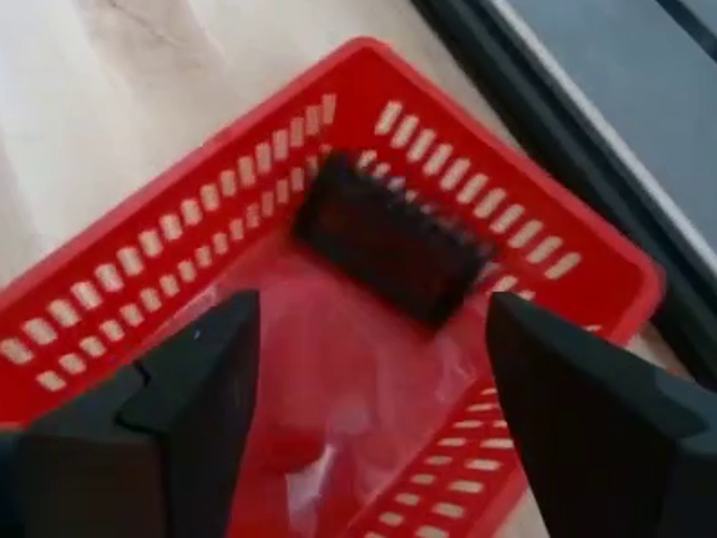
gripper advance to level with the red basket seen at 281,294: 81 mm.
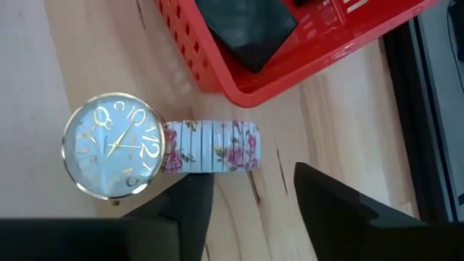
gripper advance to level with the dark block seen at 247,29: 28 mm.
